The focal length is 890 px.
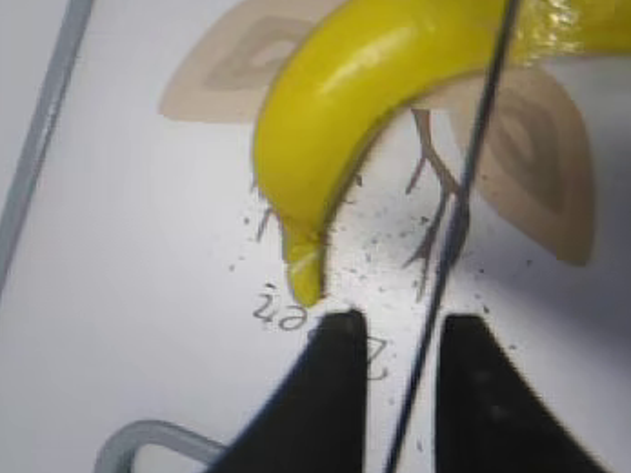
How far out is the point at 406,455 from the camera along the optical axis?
0.284m

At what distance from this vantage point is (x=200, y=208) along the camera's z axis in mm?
289

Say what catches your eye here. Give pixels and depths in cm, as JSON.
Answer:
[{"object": "banana", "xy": [562, 17], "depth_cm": 22.7}]

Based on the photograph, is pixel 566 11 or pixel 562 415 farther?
pixel 562 415

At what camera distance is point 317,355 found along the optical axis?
0.347 feet

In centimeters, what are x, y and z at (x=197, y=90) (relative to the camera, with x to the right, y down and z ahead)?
(-3.8, -4.7, 28.5)

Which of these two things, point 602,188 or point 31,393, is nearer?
point 602,188

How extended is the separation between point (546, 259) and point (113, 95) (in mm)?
146

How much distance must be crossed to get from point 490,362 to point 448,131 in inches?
6.76

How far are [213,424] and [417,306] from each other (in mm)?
77

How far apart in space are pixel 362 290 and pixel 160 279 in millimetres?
66

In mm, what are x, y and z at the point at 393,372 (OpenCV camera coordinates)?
(24, 42, 281)

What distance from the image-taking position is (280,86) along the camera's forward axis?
0.249 m

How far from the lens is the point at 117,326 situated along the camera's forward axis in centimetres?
30.2

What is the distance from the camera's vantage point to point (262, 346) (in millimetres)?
291

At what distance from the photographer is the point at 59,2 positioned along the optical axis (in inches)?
11.54

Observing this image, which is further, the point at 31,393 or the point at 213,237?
the point at 31,393

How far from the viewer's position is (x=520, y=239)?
0.266 meters
